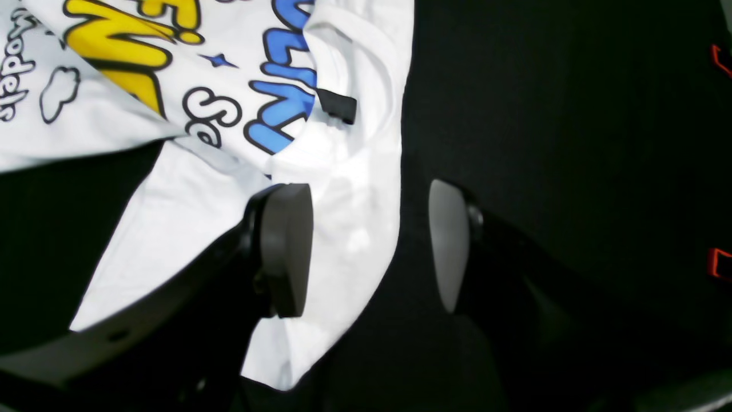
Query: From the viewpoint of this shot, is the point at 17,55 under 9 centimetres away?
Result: Nope.
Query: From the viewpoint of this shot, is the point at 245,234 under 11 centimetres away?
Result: Yep.
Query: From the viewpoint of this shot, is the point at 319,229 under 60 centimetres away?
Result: Yep.
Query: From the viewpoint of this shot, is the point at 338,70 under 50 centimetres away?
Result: Yep.
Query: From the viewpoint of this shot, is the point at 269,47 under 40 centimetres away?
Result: Yep.
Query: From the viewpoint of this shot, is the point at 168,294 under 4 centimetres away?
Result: Nope.
